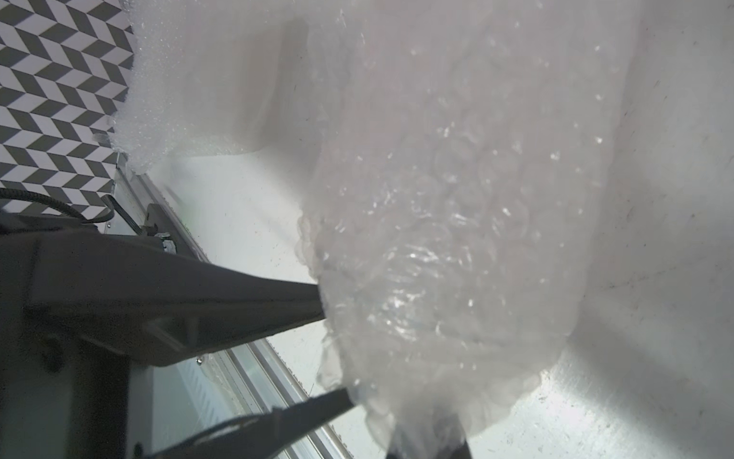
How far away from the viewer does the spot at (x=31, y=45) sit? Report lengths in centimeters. 47.5 centimeters
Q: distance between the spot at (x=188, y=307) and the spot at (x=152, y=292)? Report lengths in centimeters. 0.9 centimeters
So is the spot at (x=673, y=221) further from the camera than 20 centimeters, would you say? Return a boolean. false
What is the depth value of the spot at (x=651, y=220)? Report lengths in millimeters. 107 millimeters
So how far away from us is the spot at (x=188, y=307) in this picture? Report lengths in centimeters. 9.6 centimeters
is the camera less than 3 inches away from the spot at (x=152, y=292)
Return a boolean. false
